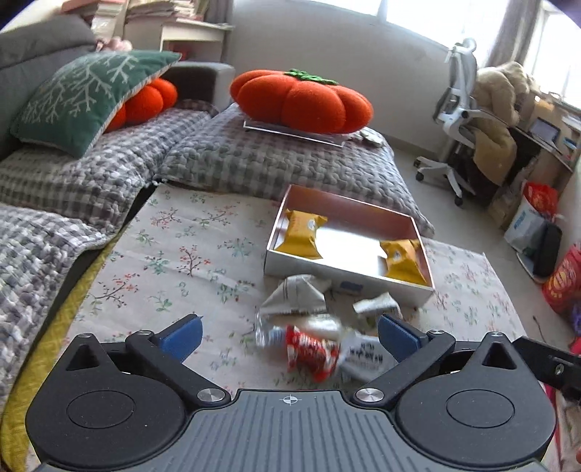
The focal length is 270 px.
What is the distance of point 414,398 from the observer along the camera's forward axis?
5.6cm

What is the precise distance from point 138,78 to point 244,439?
686mm

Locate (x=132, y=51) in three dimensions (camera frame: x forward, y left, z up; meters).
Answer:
(0.470, 0.414, 0.520)

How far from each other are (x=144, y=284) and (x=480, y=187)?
2171mm

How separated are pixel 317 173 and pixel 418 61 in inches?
82.64

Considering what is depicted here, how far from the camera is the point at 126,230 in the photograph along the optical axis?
1.222 ft

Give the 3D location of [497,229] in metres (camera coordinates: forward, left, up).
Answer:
(1.497, -1.441, 0.149)

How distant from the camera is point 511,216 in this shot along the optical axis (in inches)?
56.42

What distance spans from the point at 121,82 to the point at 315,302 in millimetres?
594

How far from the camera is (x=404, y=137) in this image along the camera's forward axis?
84.18 inches

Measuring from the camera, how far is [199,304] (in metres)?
0.323

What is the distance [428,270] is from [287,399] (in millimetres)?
390

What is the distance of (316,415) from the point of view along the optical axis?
5.4 centimetres

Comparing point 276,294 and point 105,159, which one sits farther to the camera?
point 105,159

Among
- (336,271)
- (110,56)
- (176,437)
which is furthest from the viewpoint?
(110,56)

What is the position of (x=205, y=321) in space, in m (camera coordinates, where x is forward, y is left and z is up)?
(0.308, 0.103, -0.085)

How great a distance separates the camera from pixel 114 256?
0.337m

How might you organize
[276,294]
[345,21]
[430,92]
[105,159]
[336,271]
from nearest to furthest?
1. [276,294]
2. [336,271]
3. [105,159]
4. [345,21]
5. [430,92]

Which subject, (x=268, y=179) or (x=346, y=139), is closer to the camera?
(x=268, y=179)

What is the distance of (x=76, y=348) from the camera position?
7.0 cm

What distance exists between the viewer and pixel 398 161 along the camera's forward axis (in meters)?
1.890

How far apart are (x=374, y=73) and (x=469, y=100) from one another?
89.1 centimetres

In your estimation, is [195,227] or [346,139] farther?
[346,139]
